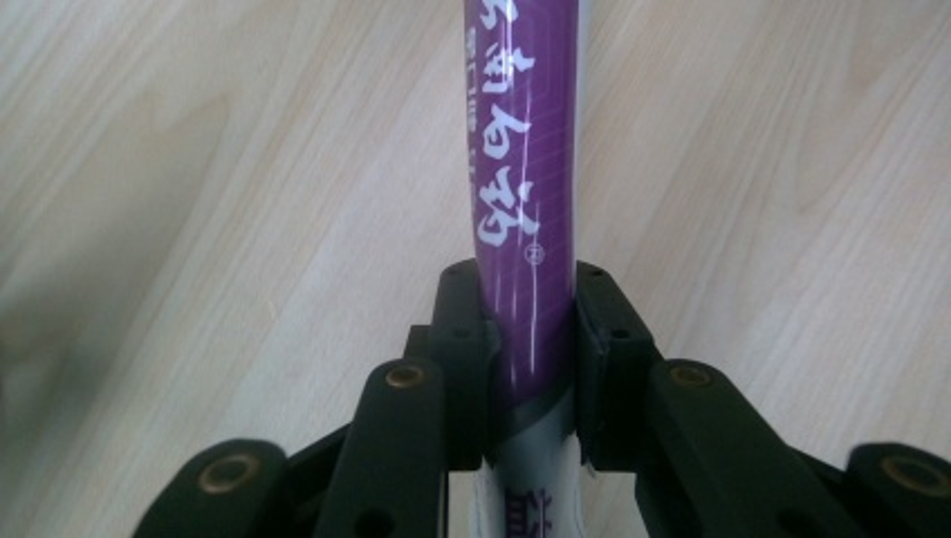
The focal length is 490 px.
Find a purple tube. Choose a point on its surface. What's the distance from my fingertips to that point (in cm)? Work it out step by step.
Where the fingertips would meet: at (517, 301), depth ≈ 11.4 cm
Purple tube: at (519, 30), depth ≈ 7.5 cm
Forward = object depth − fingertip depth = 7.5 − 11.4 = -3.9 cm
Right of the fingertips ≈ -0.3 cm
Down from the fingertips ≈ -4.5 cm
Total distance = √(forward² + right² + down²) = √((-3.9)² + (-0.3)² + (-4.5)²) = 6.0 cm
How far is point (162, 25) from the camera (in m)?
0.15
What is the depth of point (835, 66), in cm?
15.1
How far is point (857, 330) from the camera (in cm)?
14.4
